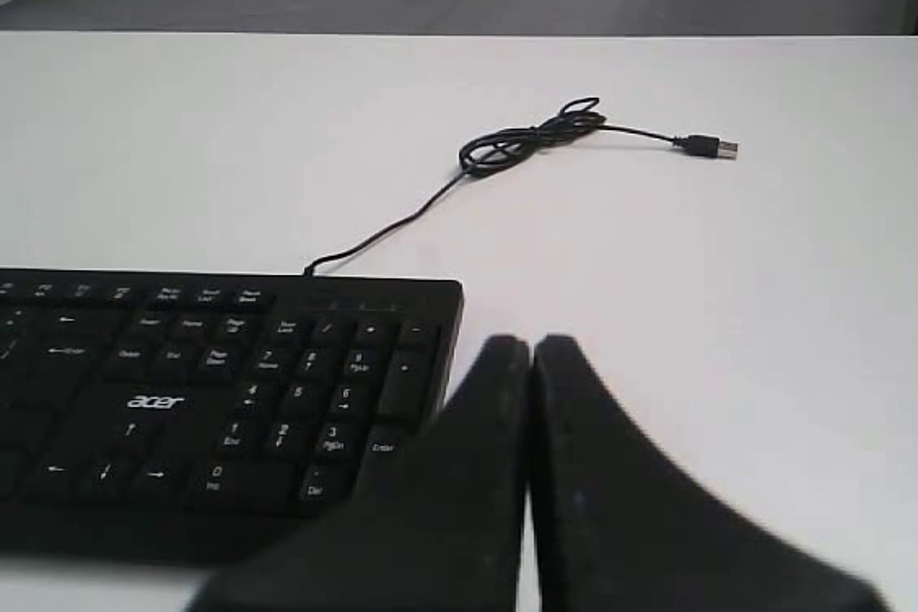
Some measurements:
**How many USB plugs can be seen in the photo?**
One

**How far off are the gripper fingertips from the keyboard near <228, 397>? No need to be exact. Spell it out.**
twenty-two centimetres

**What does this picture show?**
A black Acer keyboard with a coiled USB cable lies on a white table, with the dark tips of a gripper in the foreground.

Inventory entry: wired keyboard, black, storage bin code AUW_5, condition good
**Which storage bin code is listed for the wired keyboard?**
AUW_5

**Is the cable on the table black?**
Yes, it is black

